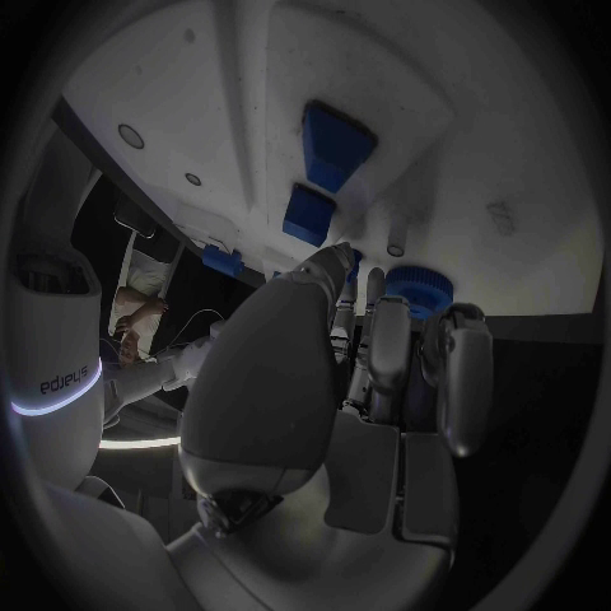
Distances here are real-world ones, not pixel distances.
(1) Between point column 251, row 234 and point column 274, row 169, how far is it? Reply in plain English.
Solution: Roughly 11.9 centimetres in a straight line.
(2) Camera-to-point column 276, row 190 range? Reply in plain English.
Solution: I'd estimate 8.4 centimetres.
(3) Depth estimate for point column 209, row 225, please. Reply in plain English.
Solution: Somewhere near 15.4 centimetres.
